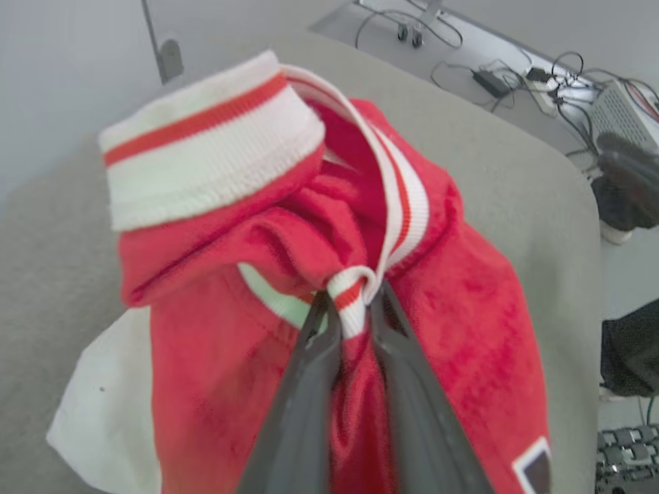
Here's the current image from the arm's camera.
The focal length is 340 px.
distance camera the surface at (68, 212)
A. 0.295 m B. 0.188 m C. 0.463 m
A
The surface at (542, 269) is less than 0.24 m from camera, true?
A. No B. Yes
A
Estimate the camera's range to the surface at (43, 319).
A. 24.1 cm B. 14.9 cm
A
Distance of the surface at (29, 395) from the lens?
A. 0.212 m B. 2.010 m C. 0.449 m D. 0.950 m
A
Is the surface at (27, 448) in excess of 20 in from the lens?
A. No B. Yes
A
